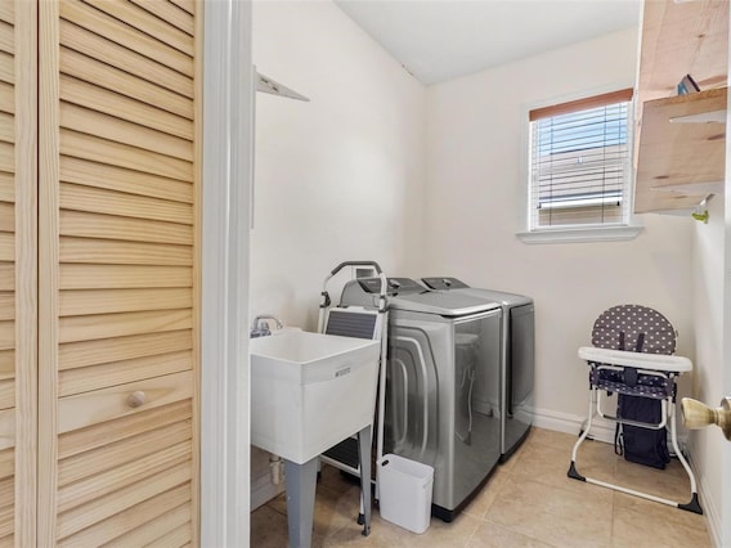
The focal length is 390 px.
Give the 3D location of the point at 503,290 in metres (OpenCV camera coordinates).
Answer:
(1.05, 0.12, 2.95)

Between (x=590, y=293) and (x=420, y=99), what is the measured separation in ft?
6.57

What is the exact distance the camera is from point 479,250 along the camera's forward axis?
10.0ft

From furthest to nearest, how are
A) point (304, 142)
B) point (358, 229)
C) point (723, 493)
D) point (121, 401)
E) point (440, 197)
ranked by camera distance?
point (440, 197)
point (358, 229)
point (304, 142)
point (121, 401)
point (723, 493)

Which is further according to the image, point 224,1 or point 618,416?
point 618,416

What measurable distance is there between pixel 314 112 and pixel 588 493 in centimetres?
249

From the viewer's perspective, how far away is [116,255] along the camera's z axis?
0.87 m

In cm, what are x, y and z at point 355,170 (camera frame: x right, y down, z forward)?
(-6, -68, 252)

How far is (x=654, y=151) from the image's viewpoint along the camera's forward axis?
1185 mm

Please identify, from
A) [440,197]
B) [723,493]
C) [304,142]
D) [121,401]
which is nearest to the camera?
[723,493]

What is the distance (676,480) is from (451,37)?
9.73 feet

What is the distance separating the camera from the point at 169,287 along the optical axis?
0.97m

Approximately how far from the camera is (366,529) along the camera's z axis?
1.66m

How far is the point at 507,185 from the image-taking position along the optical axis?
2.94 m

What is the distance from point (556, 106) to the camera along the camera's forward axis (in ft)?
9.20

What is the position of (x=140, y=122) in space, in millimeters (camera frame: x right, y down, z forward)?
(-523, -353, 896)

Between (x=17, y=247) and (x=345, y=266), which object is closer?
(x=17, y=247)

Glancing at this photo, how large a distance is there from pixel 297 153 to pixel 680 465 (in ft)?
9.21

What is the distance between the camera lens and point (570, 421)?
2.70m

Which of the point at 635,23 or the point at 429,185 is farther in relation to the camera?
the point at 429,185

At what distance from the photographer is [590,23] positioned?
2.50 metres

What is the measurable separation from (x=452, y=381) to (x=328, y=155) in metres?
1.45

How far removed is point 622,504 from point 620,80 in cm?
252
